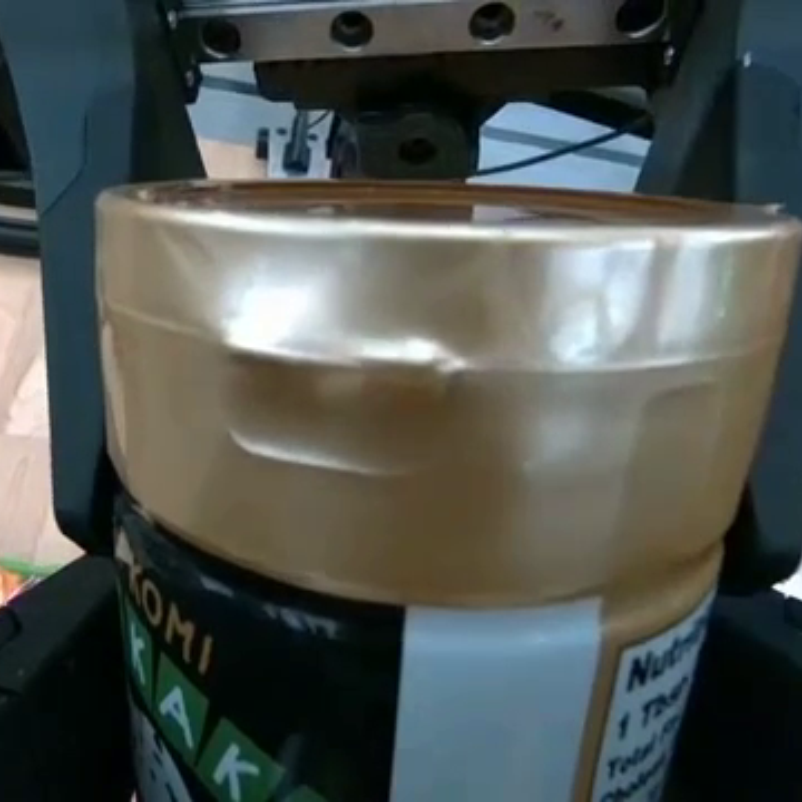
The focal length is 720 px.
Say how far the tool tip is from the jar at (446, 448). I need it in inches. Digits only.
2.5
